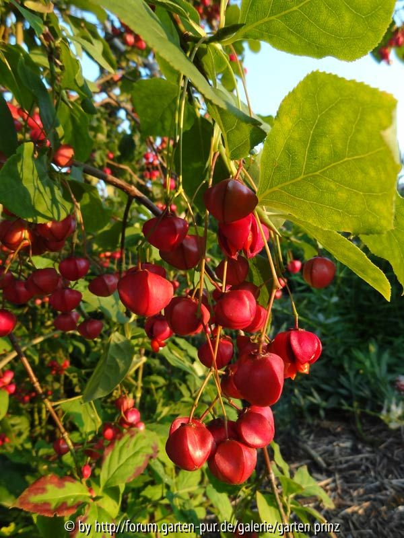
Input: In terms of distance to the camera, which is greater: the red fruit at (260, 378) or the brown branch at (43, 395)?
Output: the brown branch
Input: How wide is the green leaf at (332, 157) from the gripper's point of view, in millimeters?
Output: 34 mm
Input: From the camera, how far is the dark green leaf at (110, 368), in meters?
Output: 0.188 m
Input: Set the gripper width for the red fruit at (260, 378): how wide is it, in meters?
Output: 0.012 m
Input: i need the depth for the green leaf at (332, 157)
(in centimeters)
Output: 11.7 cm
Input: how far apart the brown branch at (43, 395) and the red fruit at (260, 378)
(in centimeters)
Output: 13.2 cm
